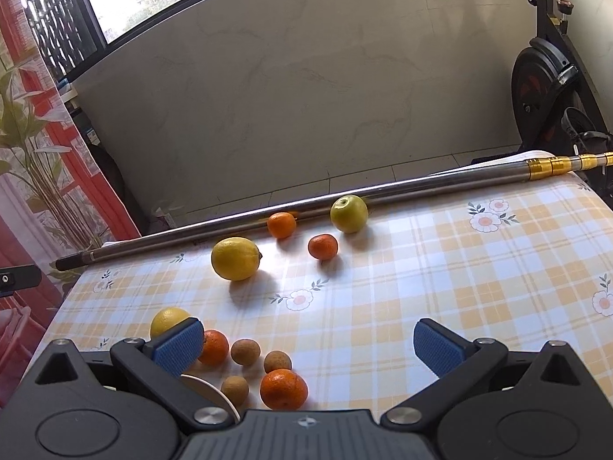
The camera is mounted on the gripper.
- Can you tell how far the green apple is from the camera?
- Around 39.9cm
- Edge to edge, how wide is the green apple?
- Around 4.6cm
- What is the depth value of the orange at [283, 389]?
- Around 24.4cm
